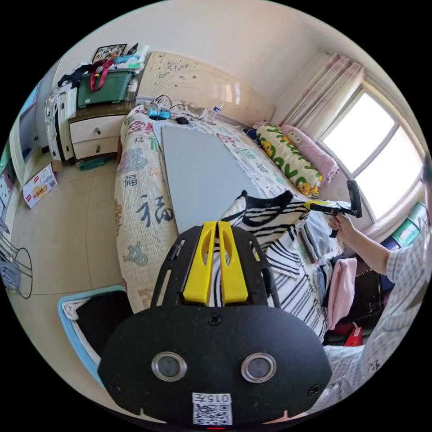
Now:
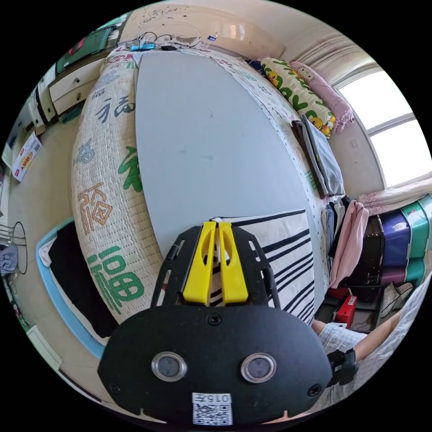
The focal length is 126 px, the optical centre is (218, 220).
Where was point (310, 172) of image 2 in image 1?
[302, 244]
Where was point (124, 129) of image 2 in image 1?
[169, 239]
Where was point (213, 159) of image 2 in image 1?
hidden
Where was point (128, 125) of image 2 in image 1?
[171, 235]
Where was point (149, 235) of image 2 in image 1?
hidden
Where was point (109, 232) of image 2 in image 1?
hidden
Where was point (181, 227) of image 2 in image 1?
hidden
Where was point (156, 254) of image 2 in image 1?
hidden
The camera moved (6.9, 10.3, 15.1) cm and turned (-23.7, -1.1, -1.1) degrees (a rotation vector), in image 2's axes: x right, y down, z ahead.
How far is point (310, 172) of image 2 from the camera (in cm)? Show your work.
In image 1: (302, 244)
Lens distortion: too large to triangulate
Depth by eye ≈ 45.0 cm
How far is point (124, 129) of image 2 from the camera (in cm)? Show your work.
In image 1: (169, 239)
Lens distortion: too large to triangulate
Depth by eye ≈ 17.7 cm
